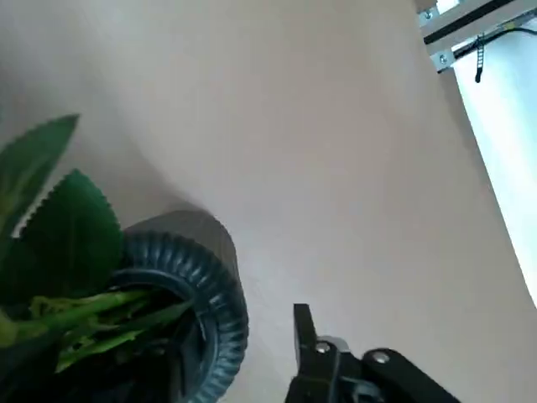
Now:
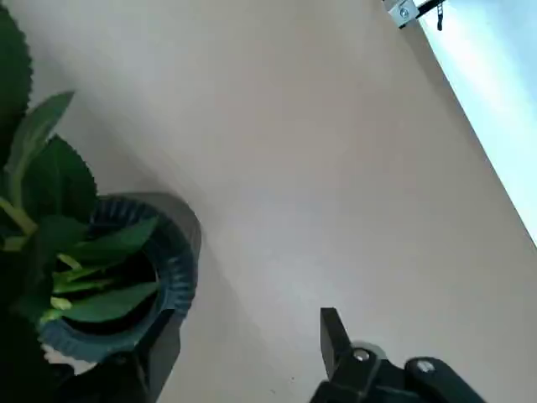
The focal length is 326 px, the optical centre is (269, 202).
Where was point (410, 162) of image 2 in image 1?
[432, 203]
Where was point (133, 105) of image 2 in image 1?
[175, 117]
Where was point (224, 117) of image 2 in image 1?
[267, 141]
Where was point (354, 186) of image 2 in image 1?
[381, 222]
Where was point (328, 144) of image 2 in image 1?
[363, 179]
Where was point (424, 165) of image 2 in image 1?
[444, 207]
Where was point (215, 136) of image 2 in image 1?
[256, 160]
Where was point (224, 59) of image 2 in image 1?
[274, 80]
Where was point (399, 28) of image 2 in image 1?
[437, 72]
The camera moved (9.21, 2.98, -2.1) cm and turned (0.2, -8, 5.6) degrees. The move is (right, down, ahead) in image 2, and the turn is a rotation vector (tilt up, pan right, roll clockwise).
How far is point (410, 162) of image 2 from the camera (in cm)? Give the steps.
Same point in image 1: (432, 203)
Lens distortion: small
With the camera's turn undone = (432, 203) rotated by (-0.2, 8, -5.6) degrees = (493, 185)
Shift in x = 493 - 410 = 83 px
Pixels from centre = 493 - 269 = 224 px
Depth = (focal length × move right - pixels from centre × move ahead) / shift = (326 × 9.21 - 224 × (-2.1)) / 83 = (3002.46 - (-470.4)) / 83 = 3472.86 / 83 = 41.8 cm
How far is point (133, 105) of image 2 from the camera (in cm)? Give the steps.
Same point in image 1: (175, 117)
Lens distortion: small
With the camera's turn undone = (175, 117) rotated by (-0.2, 8, -5.6) degrees = (215, 128)
Shift in x = 215 - 133 = 82 px
Pixels from centre = 215 - 269 = -54 px
Depth = (focal length × move right - pixels from centre × move ahead) / shift = (326 × 9.21 - (-54) × (-2.1)) / 82 = (3002.46 - 113.4) / 82 = 2889.06 / 82 = 35.2 cm
